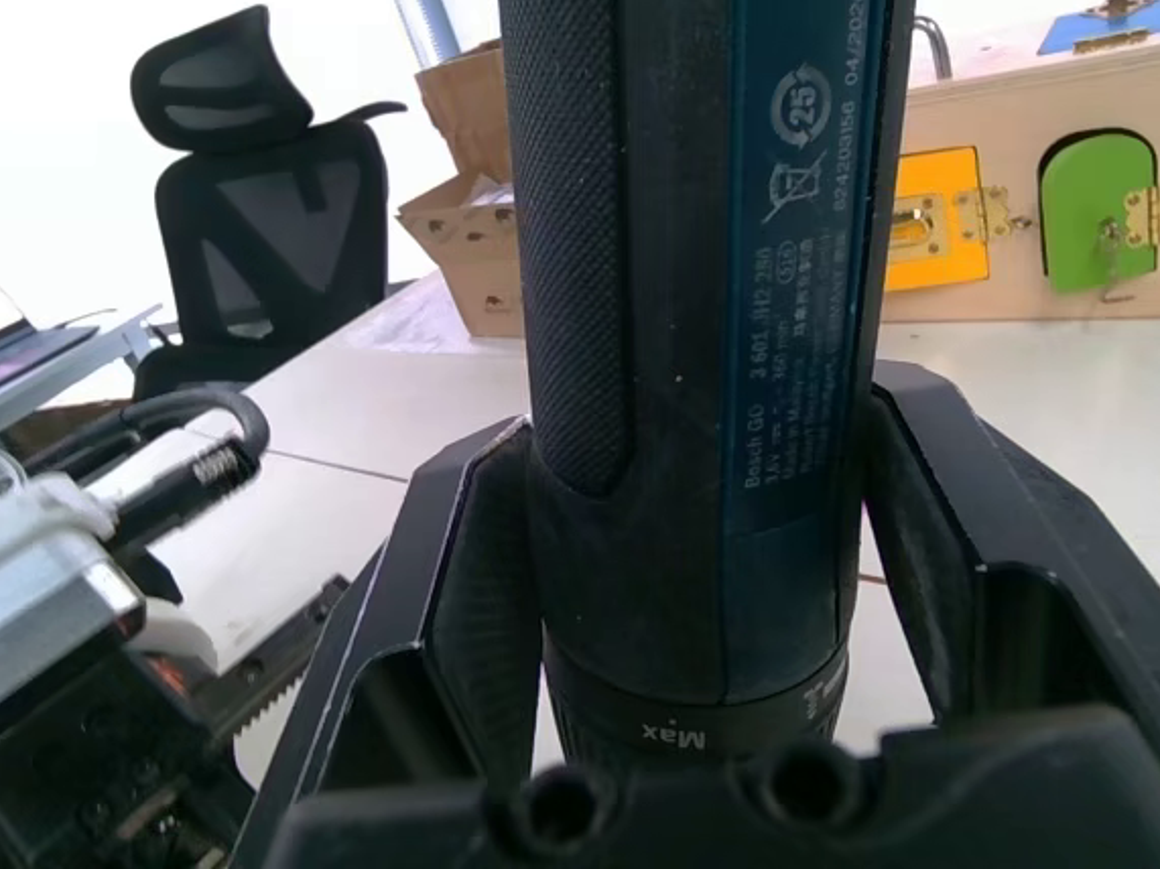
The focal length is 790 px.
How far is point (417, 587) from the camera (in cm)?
6.6
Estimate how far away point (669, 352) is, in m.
0.066
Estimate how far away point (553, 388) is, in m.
0.073
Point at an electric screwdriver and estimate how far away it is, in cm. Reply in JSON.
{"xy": [705, 45], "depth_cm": 5.8}
